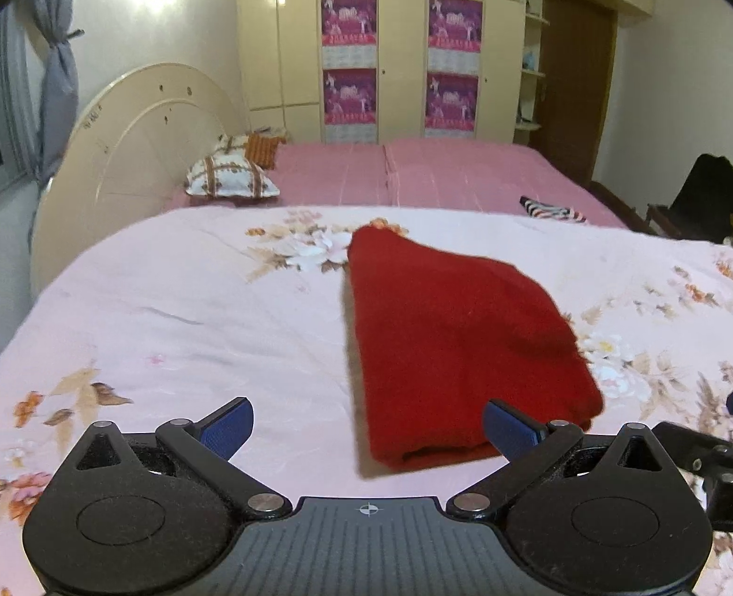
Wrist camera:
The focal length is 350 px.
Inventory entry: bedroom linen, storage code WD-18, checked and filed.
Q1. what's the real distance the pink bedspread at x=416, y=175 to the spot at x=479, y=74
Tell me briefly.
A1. About 146.0 centimeters, straight-line.

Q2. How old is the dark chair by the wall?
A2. The photo can't show how old the chair is.

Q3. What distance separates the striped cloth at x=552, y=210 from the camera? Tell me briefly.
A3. 114.0 centimeters or so.

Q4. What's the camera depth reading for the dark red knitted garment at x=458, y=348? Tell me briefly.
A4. Its depth is about 28.8 centimeters.

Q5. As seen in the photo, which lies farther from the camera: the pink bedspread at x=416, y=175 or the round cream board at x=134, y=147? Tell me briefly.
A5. The pink bedspread, it's more distant.

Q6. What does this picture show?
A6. A gripper faces a folded red cloth on a floral sheet, with pink bedding, pillows and cream cupboards in the background.

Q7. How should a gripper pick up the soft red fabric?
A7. Pinch a raised fold and lift gently.

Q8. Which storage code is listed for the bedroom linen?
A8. The listed storage code is WD-18.

